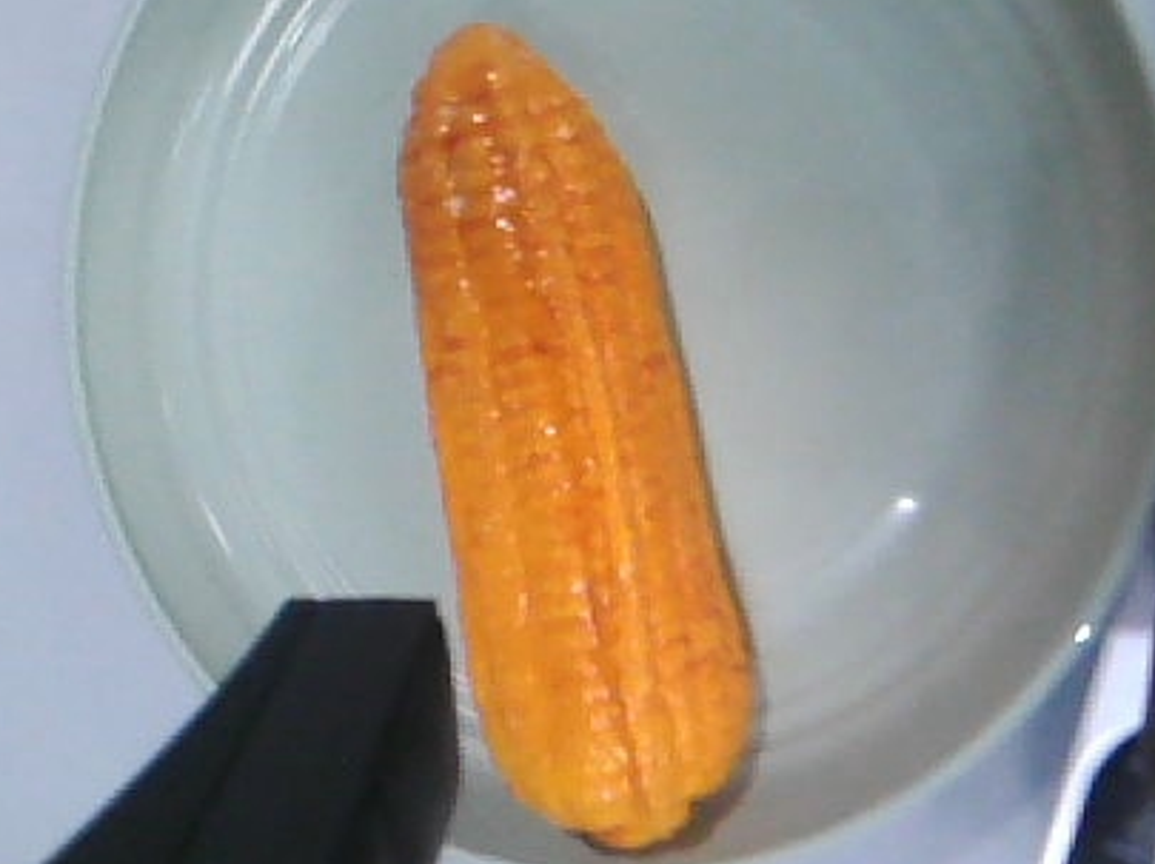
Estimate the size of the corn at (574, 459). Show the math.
Real size ≈ 13.2 cm
Opposite edges: (501, 30), (641, 845)
Apparent size = √((641 − 501)² + (845 − 30)²) = 827 px
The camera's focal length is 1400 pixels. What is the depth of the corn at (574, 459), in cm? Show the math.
Depth = focal length × real size ÷ apparent size = 1400 × 13.2 ÷ 827 = 22.3 cm
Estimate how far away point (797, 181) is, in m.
0.246
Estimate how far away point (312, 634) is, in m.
0.105
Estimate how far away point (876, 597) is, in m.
0.243
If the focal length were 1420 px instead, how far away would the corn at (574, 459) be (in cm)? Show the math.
Depth = focal length × real size ÷ apparent size = 1420 × 13.2 ÷ 827 = 22.7 cm
